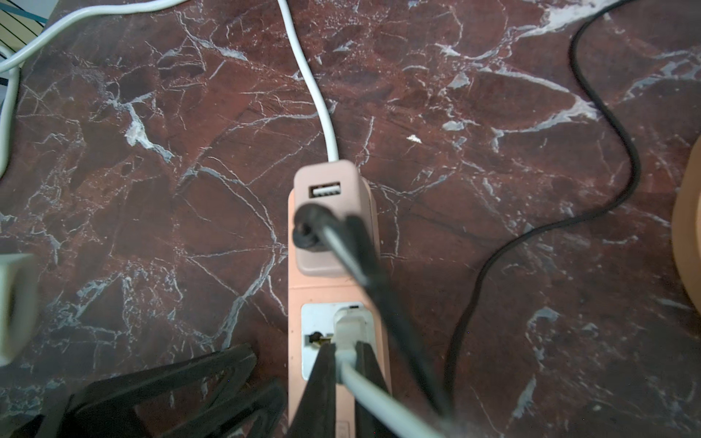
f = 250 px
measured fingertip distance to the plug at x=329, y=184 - 7 cm.
